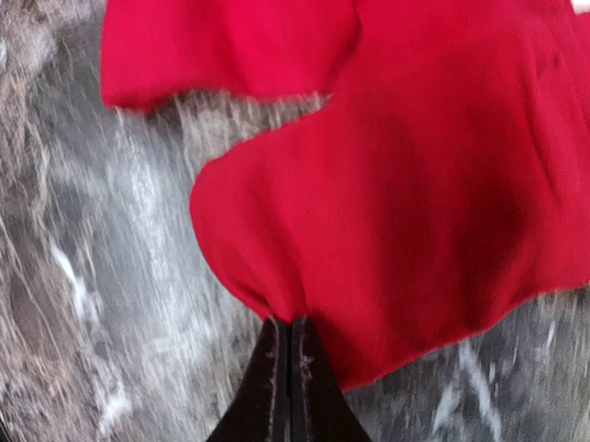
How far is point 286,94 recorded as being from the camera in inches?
3.54

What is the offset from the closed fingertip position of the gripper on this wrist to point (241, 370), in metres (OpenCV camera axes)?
(-0.015, 0.018, 0.012)

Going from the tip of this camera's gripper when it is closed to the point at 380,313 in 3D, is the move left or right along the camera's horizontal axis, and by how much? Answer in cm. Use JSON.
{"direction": "right", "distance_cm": 2.6}

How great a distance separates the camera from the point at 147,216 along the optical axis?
93 mm

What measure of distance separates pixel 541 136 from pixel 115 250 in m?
0.15

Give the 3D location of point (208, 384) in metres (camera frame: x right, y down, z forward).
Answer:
(-0.025, 0.053, 0.092)

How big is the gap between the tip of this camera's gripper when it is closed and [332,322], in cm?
1.5

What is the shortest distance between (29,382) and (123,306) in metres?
0.07

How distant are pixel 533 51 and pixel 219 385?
0.16 m

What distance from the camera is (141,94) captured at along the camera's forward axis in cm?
7.3

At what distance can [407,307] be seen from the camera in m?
0.09

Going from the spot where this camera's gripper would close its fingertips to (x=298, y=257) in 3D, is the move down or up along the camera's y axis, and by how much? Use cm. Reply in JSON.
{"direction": "up", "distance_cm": 2.0}

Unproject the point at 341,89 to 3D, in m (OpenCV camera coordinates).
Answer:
(0.016, -0.039, 0.087)

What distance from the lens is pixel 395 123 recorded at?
8.5 centimetres

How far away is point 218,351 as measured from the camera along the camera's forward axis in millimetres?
93

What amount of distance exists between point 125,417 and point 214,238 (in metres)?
0.08

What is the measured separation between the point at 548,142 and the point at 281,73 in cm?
9.4

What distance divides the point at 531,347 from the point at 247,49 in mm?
150

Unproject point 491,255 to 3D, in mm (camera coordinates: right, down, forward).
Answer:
(67, 11, 87)

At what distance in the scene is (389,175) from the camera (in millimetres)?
86

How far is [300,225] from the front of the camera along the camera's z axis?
0.286 ft

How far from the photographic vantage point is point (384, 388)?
93mm
